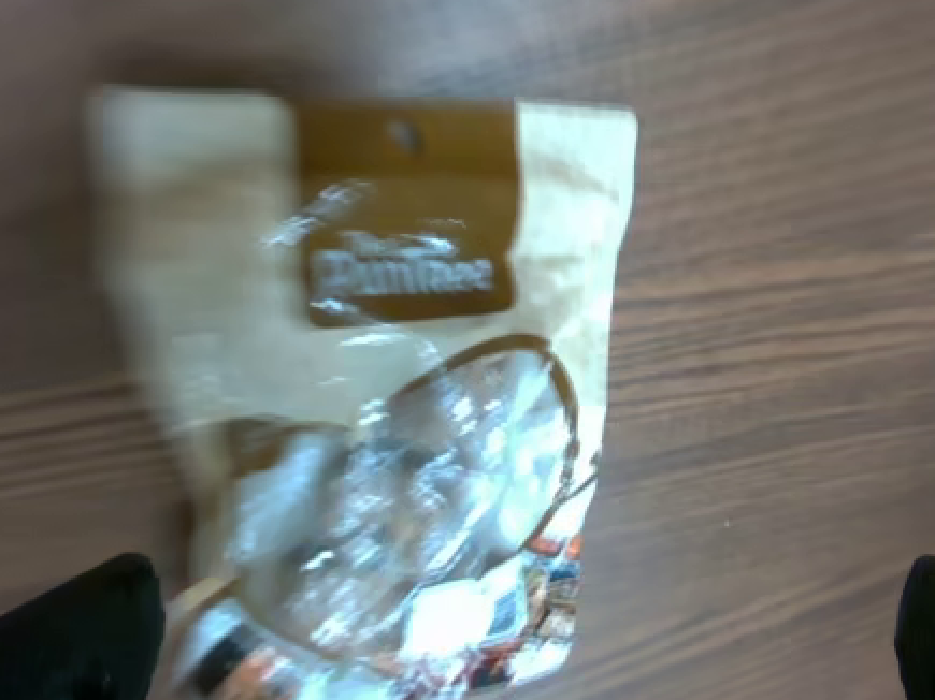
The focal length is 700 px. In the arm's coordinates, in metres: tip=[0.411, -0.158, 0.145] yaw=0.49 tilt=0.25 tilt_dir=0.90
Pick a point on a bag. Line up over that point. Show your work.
Bag: pixel (360, 248)
Going straight down, the gripper lands at: (422, 316)
Gap right in the picture ≈ -0.017 m
Gap up in the picture ≈ 0.021 m
Picture right, in the arm's axes = (cos(yaw), sin(yaw)) = (cos(0.49), sin(0.49)) = (0.882, 0.471)
Picture up, in the arm's axes = (-sin(yaw), cos(yaw)) = (-0.471, 0.882)
Move = gap right × picture right + gap up × picture up = -0.017 × (0.882, 0.471) + 0.021 × (-0.471, 0.882) = (-0.025, 0.011) m
New position = tip + move = (0.411, -0.158) + (-0.025, 0.011) = (0.386, -0.147) m
Length of the move = √((-0.025)² + 0.011²) = 0.027 m
Lined up to begin with (within 0.02 m)? 0.027 ≥ 0.02, so no
